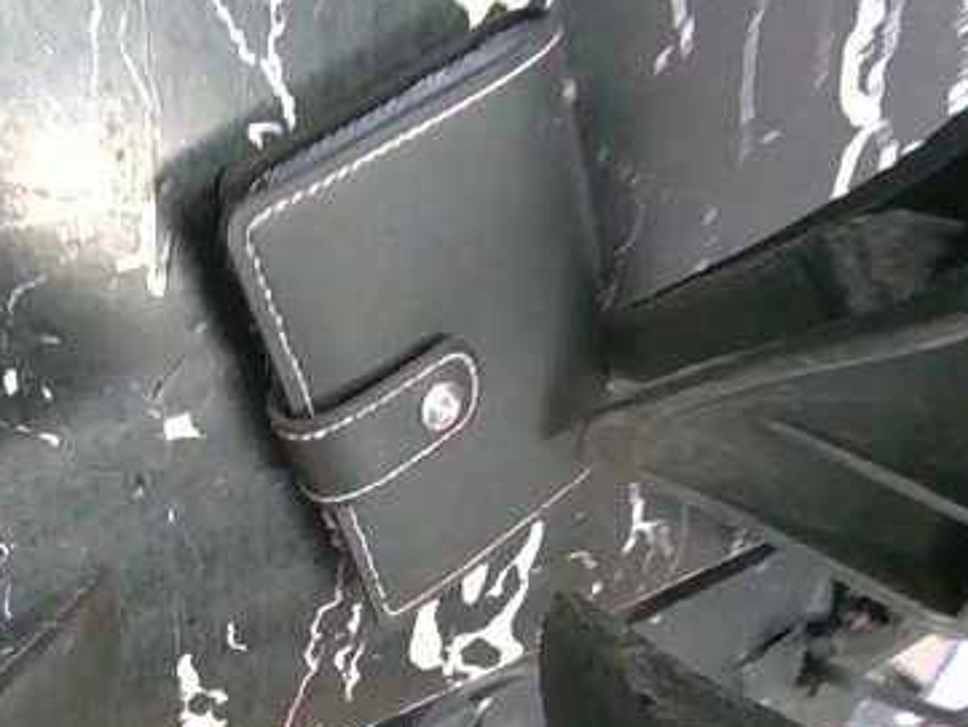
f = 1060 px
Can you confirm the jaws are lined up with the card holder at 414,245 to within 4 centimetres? Yes
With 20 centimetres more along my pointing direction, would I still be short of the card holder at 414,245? No
